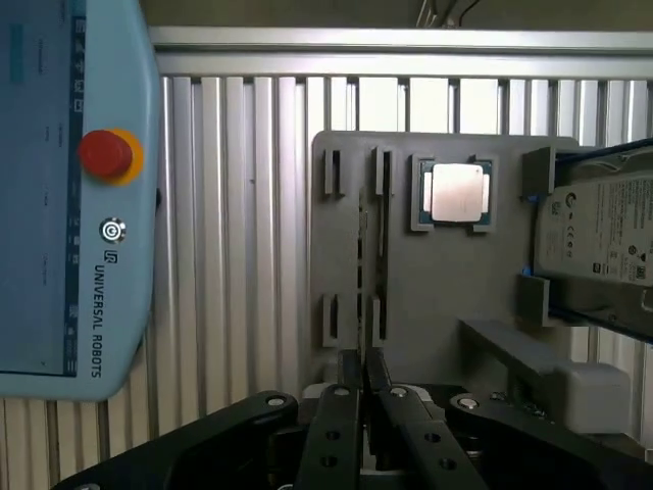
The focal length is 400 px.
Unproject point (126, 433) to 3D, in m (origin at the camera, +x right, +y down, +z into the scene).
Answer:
(-0.159, 0.147, 0.317)

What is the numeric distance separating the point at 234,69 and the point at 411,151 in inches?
5.90

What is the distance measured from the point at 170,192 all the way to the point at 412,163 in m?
0.186

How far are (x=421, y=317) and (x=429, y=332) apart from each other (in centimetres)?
1.3

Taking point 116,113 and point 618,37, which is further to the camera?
point 618,37

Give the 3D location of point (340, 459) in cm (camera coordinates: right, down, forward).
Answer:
(0.3, 4.0, 7.6)

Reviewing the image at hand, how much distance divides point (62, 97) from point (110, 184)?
67 mm

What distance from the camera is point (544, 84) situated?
1.024 ft

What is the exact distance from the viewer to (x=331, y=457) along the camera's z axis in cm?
7.7

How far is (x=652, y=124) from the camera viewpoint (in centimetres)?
31.6

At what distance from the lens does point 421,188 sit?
295mm

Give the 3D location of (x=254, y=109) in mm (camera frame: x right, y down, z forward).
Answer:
(-55, -109, 313)

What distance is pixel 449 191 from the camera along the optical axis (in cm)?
29.2

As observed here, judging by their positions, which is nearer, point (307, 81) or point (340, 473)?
point (340, 473)

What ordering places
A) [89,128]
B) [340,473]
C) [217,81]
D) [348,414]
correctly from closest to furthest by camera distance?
[340,473], [348,414], [89,128], [217,81]

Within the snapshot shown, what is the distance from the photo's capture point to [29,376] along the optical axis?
0.278 m

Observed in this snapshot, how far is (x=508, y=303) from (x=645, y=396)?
14.6 centimetres

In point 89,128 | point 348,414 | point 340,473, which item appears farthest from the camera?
point 89,128

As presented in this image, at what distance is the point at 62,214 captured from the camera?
0.272 meters

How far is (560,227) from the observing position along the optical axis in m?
0.272

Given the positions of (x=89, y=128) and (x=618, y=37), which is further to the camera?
(x=618, y=37)

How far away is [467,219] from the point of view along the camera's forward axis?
29.3 centimetres

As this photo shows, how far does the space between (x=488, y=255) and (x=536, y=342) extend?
0.275 ft
